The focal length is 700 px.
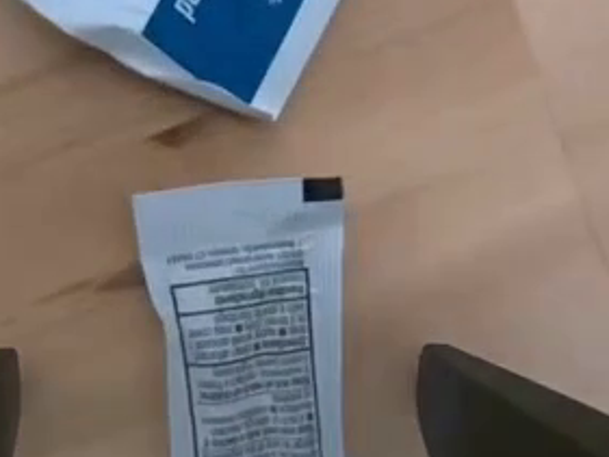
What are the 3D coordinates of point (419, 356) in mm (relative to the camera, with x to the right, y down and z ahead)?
(18, 20, 117)

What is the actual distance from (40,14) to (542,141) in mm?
81

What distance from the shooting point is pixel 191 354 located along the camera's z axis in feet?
0.352

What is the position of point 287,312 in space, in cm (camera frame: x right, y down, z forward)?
(-0.3, 1.3, 11.0)

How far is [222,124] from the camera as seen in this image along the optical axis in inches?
4.30

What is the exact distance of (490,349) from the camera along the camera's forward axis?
0.120 metres

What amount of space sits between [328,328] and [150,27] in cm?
5.3

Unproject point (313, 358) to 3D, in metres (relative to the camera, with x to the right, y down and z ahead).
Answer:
(0.001, 0.020, 0.112)

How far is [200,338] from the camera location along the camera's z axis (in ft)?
0.353

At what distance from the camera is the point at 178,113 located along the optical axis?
108 mm

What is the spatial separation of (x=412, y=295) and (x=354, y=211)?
0.054ft

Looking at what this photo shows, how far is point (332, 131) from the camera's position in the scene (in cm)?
11.3

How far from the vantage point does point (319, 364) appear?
11.2cm

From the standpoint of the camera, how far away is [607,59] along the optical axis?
12.2 cm

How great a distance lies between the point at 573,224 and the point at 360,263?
1.36 inches

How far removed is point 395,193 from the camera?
116mm
